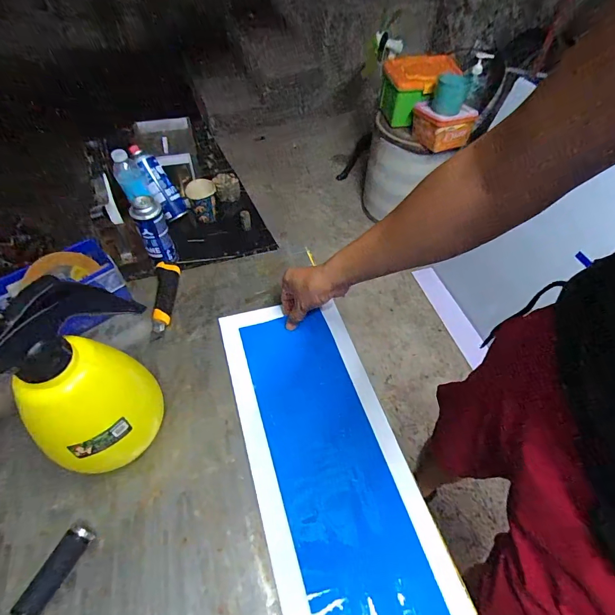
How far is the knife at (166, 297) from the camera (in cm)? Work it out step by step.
Edges: (167, 262), (162, 332)
True size parallel to the image plane: about 12.1 cm
Apparent size = sqrt((167 - 162)^2 + (332 - 262)^2) = 70 px
Focal length: about 380 px
Depth = focal length * true size / apparent size = 380 * 12.1 / 70 = 65.7 cm
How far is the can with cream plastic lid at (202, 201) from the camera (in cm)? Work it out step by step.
Edges: (200, 178), (200, 222)
True size parallel to the image plane: about 11.9 cm
Apparent size = 222 - 178 = 44 px
Depth = focal length * true size / apparent size = 380 * 11.9 / 44 = 102.8 cm
